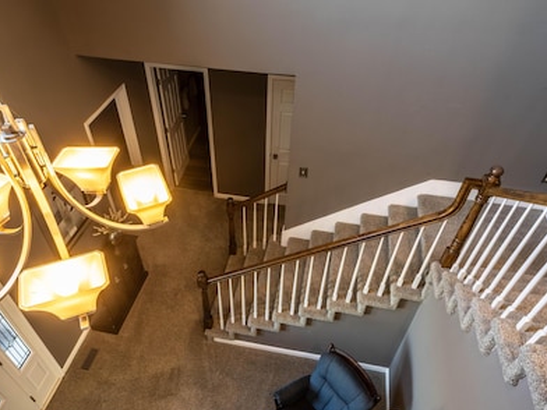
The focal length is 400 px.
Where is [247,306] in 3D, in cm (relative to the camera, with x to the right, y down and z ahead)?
(-27, 103, 394)

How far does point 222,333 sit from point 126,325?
1.09 m

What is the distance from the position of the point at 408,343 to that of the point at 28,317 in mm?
3223

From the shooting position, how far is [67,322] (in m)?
3.69

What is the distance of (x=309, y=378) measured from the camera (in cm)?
335

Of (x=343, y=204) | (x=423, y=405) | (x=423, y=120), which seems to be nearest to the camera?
(x=423, y=405)

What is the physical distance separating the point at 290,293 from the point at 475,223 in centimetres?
176

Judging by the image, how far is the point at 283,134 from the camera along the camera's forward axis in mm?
5148

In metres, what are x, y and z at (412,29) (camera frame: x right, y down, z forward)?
(1.03, -1.29, 3.09)

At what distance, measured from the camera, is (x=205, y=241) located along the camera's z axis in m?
5.14

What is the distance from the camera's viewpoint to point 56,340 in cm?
353

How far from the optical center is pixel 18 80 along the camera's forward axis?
2975 millimetres

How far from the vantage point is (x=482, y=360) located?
85.6 inches

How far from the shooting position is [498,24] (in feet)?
9.82

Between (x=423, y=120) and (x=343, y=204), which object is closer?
(x=423, y=120)

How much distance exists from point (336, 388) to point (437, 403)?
0.75m

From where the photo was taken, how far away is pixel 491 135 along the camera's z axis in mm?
3482

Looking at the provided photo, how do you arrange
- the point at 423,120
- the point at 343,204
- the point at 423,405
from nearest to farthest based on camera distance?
the point at 423,405
the point at 423,120
the point at 343,204

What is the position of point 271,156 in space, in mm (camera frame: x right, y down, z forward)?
(-37, -625, 5343)

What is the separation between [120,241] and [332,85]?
8.32 feet

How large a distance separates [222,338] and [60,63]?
2.96 metres

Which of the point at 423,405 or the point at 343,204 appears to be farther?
the point at 343,204

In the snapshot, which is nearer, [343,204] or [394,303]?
[394,303]
